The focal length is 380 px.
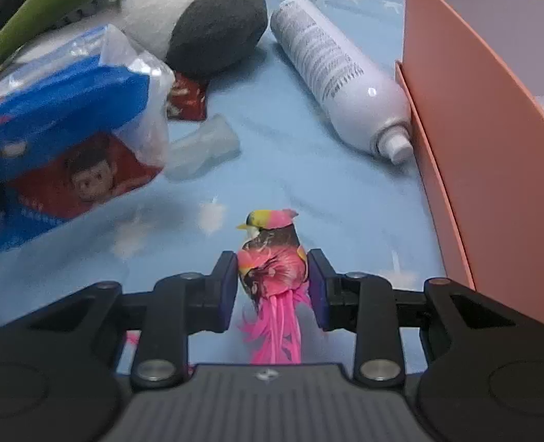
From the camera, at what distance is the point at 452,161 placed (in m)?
0.192

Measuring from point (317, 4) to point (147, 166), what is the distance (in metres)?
0.381

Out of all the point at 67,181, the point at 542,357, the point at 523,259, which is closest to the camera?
the point at 542,357

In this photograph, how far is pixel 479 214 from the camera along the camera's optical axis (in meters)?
0.158

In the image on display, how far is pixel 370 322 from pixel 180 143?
24.9 centimetres

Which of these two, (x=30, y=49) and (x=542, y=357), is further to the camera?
(x=30, y=49)

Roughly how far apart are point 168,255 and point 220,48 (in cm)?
19.1

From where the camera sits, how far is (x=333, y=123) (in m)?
0.273

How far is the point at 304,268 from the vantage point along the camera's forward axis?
5.52 inches

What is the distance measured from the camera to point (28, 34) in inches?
10.41

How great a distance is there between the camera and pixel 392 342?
0.068 metres

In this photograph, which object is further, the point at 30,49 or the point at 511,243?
the point at 30,49

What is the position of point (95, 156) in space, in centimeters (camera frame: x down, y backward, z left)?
(-3.1, -18.0, 9.0)

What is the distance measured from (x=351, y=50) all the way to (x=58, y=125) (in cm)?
22.0

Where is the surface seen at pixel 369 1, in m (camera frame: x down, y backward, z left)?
(-0.294, -0.448, -0.135)

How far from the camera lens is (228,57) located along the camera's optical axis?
0.325m

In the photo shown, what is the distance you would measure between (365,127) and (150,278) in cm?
16.9

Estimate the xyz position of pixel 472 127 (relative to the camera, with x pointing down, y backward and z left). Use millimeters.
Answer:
(-41, -160, -95)

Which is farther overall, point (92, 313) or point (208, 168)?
point (208, 168)

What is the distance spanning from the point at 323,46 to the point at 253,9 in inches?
3.28

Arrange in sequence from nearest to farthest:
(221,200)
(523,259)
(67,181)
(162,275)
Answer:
1. (523,259)
2. (67,181)
3. (162,275)
4. (221,200)

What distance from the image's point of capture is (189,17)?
28.8 cm

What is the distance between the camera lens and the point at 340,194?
249mm
